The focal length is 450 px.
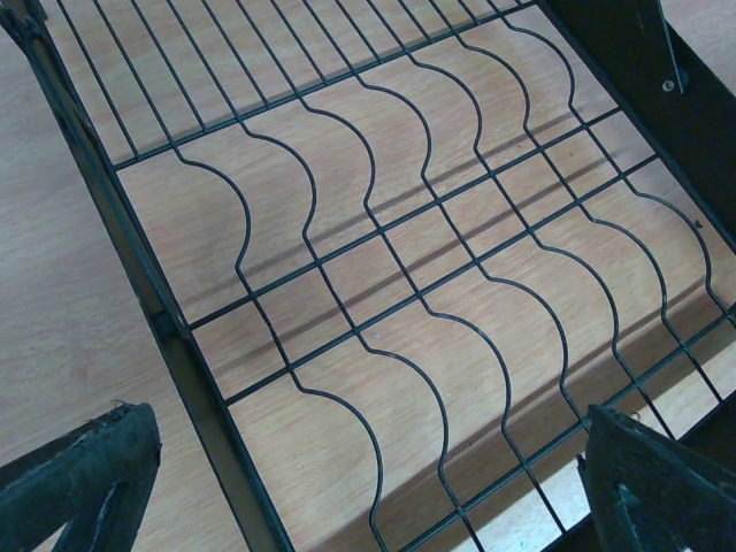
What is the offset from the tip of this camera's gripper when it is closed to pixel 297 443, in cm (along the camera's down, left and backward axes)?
(4.8, 3.3, -11.9)

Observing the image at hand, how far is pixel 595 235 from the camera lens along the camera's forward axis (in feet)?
0.876

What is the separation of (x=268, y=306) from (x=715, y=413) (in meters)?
0.227

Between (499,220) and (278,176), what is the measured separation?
0.425 feet

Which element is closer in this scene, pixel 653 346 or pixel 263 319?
pixel 263 319

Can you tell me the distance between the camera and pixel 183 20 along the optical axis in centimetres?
27.3

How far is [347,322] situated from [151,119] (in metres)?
0.158

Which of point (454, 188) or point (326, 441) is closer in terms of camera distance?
point (326, 441)

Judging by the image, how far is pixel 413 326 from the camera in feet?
0.780

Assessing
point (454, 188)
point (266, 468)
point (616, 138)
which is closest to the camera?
point (266, 468)

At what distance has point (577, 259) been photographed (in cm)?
25.9

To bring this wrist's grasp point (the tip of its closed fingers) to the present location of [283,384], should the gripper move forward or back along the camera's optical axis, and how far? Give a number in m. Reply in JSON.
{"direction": "forward", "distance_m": 0.126}

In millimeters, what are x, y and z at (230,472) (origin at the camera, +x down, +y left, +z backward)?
(92, 62, -206)

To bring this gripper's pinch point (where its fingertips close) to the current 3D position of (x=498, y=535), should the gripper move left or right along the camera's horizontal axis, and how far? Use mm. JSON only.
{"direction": "right", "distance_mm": 63}

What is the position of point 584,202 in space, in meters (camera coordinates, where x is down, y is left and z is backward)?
(-0.042, -0.134, -0.272)

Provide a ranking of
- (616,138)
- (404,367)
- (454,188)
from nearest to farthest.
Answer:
(404,367), (454,188), (616,138)

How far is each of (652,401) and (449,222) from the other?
0.146m

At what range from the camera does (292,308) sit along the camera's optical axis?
0.232 metres

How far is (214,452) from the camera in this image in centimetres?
20.8

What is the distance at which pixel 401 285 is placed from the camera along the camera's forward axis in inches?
9.59

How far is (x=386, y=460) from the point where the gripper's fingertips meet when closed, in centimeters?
13.4

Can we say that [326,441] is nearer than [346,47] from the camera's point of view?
Yes

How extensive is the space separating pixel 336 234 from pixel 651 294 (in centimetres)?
18.6

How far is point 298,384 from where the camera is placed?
0.219 meters

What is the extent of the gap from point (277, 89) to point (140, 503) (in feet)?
0.781

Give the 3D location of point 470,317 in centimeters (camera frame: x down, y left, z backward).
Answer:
(2.5, -5.8, -24.3)

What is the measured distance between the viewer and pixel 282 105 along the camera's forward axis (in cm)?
26.7
